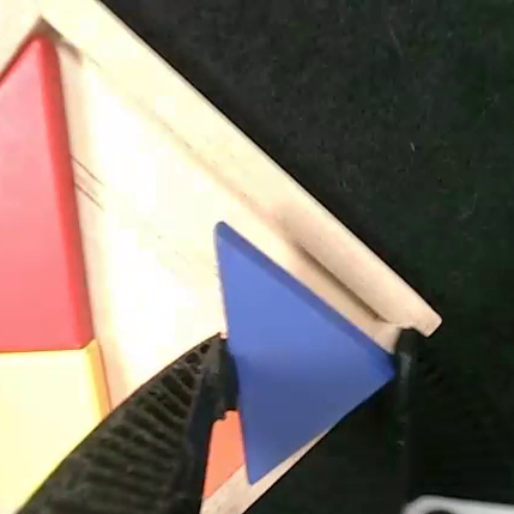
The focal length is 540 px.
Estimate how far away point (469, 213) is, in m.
0.13
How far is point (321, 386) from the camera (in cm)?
12.3
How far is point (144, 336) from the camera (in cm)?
13.7
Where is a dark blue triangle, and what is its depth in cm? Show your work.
Pixel: (307, 364)
Endpoints: (231, 353), (362, 333)
Span in the image = √((362 − 231)² + (353 − 333)²) = 133 px
Real span ≈ 3.0 cm
Distance = focal length × real span / span in the image = 540 × 3.0 / 133 = 12.2 cm
